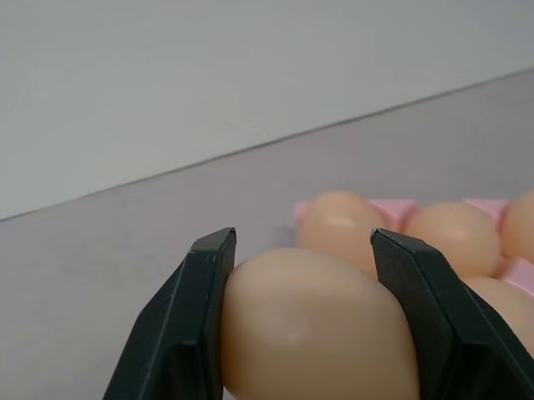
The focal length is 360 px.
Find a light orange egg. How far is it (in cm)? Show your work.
Pixel: (454, 227)
Opposite edges: (424, 207), (497, 265)
Size in pixels = √((497 - 424)² + (265 - 207)²) = 93 px
Real size ≈ 3.7 cm
Distance = focal length × real size / size in pixels = 360 × 3.7 / 93 = 14.3 cm
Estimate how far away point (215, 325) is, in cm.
6.9
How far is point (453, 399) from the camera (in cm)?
6.4
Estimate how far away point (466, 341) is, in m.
0.060
